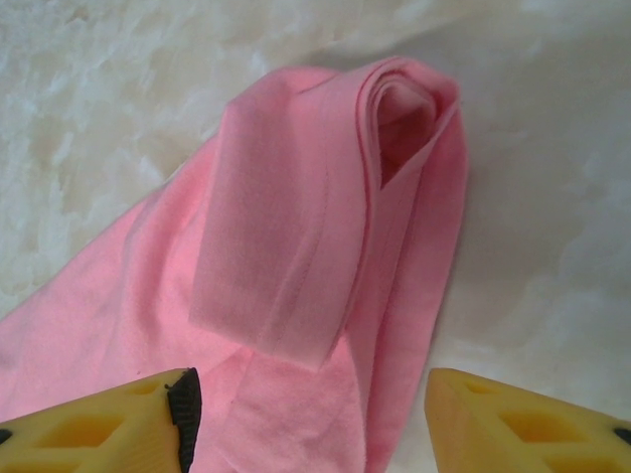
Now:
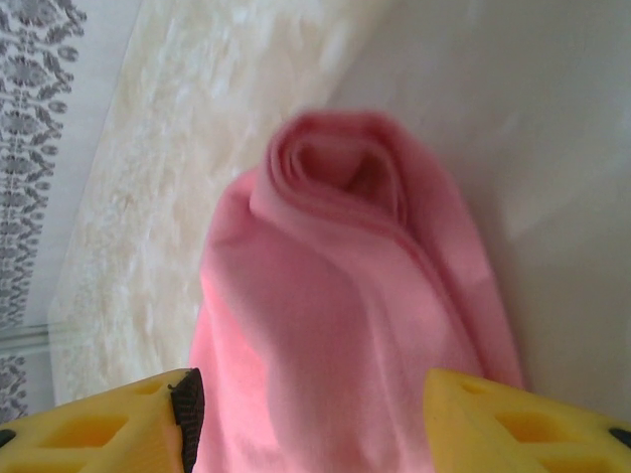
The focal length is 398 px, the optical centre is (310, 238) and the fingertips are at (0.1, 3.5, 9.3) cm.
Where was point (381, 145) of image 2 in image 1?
[435, 108]
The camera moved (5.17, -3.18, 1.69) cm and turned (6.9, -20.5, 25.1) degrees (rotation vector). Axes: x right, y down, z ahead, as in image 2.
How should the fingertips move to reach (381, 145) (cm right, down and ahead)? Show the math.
Same point in image 1: (435, 108)
Lens distortion: small
Without the rotation = (435, 108) rotated by (-6.9, 20.5, -25.1) degrees = (533, 63)
Disparity in x = 533 - 381 = 152 px
Pixels from centre = 533 - 310 = 223 px
Depth = (focal length × move right - pixels from centre × move ahead) / disparity = (398 × 5.17 - 223 × 1.69) / 152 = (2057.66 - 376.87) / 152 = 1680.79 / 152 = 11.1 cm
Right of the camera = (x - centre x) × depth / focal length = (381 - 310) × 11.1 / 398 = 2.0 cm
Down from the camera = (y - centre y) × depth / focal length = (145 - 238) × 11.1 / 398 = -2.6 cm
Offset = (right, down, depth) - fingertips = (2.0, -2.6, 11.1) - (0.1, 3.5, 9.3) = (1.9, -6.1, 1.8) cm
Between the fingers? no
